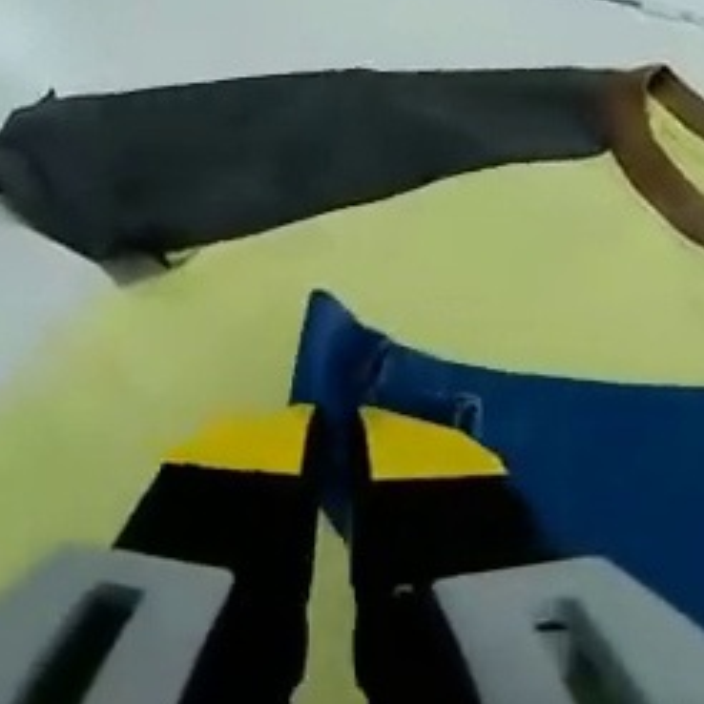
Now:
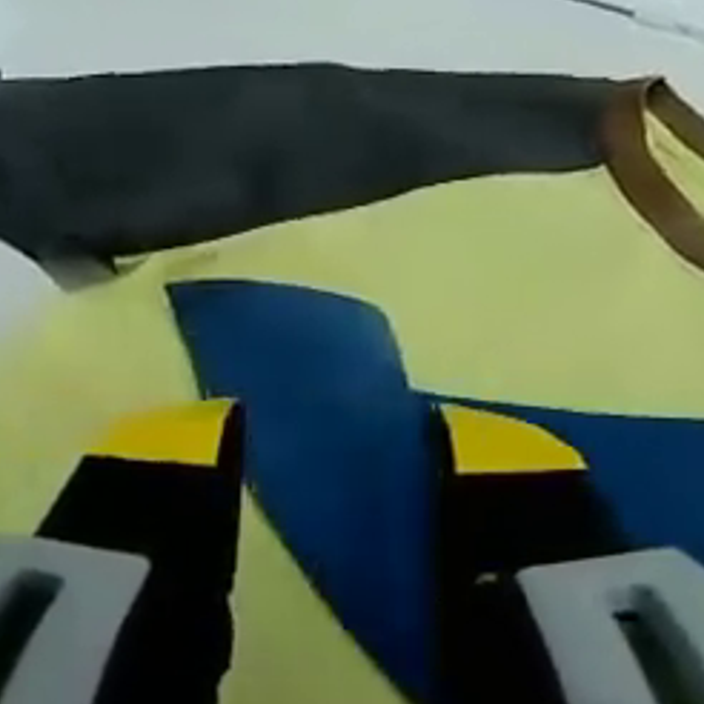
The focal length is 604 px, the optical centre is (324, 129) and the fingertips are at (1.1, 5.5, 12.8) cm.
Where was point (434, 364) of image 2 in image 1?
[451, 340]
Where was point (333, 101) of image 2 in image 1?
[361, 103]
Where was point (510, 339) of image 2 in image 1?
[520, 316]
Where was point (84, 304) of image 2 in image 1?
[138, 298]
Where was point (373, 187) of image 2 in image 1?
[396, 181]
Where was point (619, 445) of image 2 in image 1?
[621, 416]
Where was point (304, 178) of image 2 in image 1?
[336, 175]
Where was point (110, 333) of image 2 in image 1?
[163, 323]
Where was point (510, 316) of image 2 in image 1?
[520, 295]
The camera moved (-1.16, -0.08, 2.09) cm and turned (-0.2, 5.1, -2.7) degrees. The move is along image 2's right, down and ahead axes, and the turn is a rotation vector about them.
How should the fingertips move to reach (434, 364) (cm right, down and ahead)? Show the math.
Same point in image 1: (451, 340)
Lens distortion: large, but it mostly cancels out here
Corrected for the turn = (451, 340) rotated by (0.2, -5.1, 2.7) degrees = (386, 339)
Parallax in x = 386 - 434 = -48 px
Pixels from centre = 386 - 324 = 62 px
Depth = (focal length * move right - pixels from centre * move ahead) / parallax = (604 * (-1.16) - 62 * 2.09) / (-48) = (-700.64 - 129.58) / (-48) = -830.22 / (-48) = 17.3 cm
Right of the camera: about 3.4 cm
Down from the camera: about 7.2 cm
Offset = (right, down, depth) - fingertips = (3.4, 7.2, 17.3) - (1.1, 5.5, 12.8) = (2.3, 1.7, 4.5) cm
If I closed now, would that point be between the fingertips? no
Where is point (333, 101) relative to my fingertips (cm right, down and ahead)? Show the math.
Same point in image 1: (361, 103)
Lens distortion: small
Corrected for the turn = (361, 103) rotated by (0.2, -5.1, 2.7) degrees = (308, 101)
Parallax in x = 308 - 333 = -25 px
Pixels from centre = 308 - 324 = -16 px
Depth = (focal length * move right - pixels from centre * move ahead) / parallax = (604 * (-1.16) - (-16) * 2.09) / (-25) = (-700.64 - (-33.44)) / (-25) = -667.2 / (-25) = 26.7 cm
Right of the camera = (x - centre x) * depth / focal length = (333 - 324) * 26.7 / 604 = 0.4 cm
Down from the camera = (y - centre y) * depth / focal length = (101 - 129) * 26.7 / 604 = -1.2 cm
Offset = (right, down, depth) - fingertips = (0.4, -1.2, 26.7) - (1.1, 5.5, 12.8) = (-0.7, -6.7, 13.9) cm
If I closed now, would that point be between the fingertips? no
